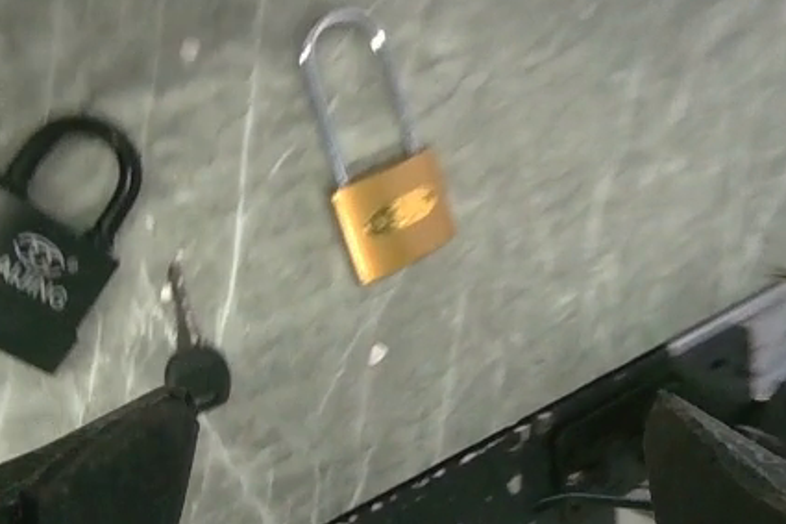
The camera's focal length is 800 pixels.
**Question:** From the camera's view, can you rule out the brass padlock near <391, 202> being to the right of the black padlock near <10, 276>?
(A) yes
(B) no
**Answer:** B

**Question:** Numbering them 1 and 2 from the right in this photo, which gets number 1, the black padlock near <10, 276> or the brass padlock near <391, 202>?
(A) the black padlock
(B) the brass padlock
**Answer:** B

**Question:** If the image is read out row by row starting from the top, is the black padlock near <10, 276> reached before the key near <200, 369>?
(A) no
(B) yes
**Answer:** B

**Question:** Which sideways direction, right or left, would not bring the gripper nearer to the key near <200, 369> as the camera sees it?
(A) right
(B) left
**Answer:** A

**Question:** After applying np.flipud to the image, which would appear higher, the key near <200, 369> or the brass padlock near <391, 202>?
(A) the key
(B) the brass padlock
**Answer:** A

